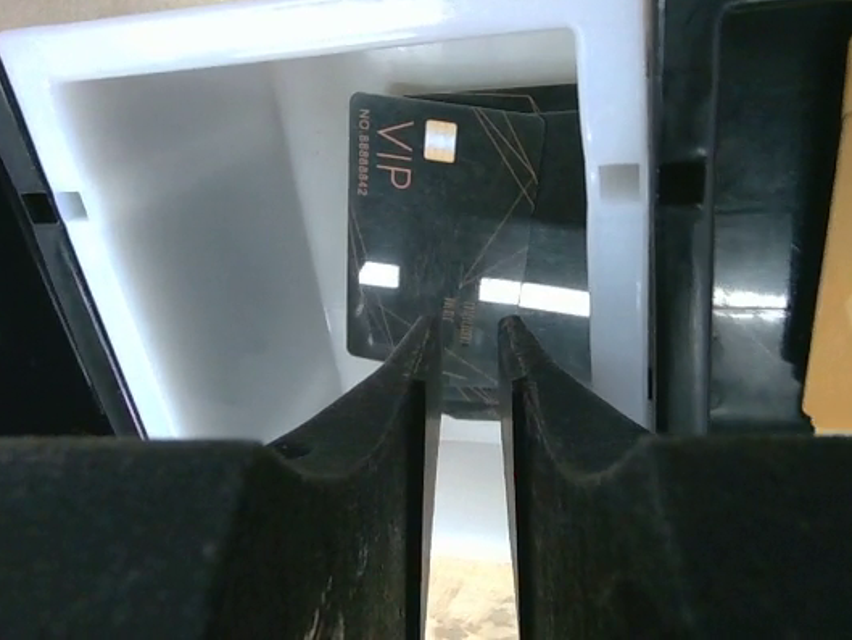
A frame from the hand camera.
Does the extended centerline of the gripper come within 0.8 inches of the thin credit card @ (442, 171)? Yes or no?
Yes
